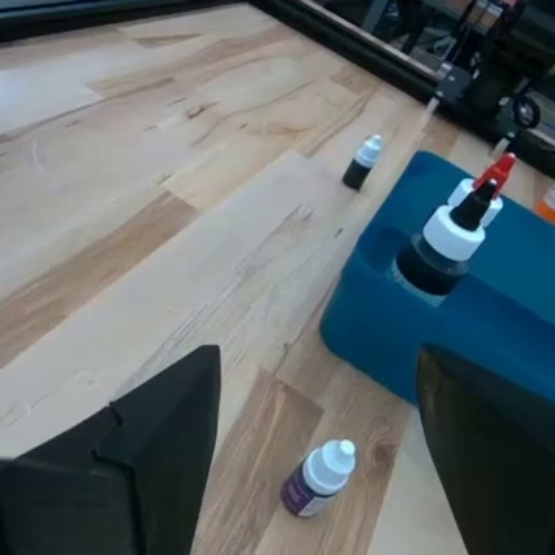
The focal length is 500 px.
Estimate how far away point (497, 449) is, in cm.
7.3
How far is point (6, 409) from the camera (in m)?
0.202
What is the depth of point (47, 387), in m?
0.215
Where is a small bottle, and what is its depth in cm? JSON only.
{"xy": [319, 478], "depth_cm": 19.9}
